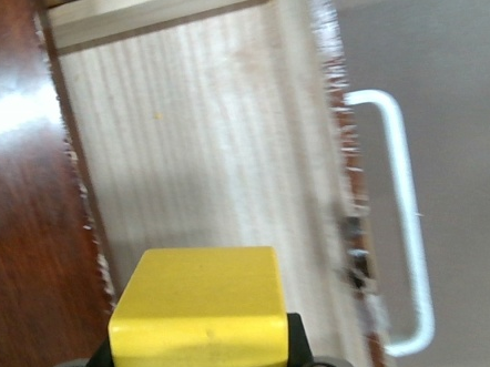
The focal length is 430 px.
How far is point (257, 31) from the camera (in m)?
0.269
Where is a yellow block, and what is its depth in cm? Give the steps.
Location: (198, 348)
Opposite edges: (111, 348), (289, 343)
Size in pixels = sqrt((289 - 111)**2 + (348 - 343)**2) = 178 px
True size ~ 5.0 cm
Depth = focal length * true size / size in pixels = 430 * 5.0 / 178 = 12.1 cm
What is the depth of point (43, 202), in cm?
20.6
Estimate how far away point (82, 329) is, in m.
0.215
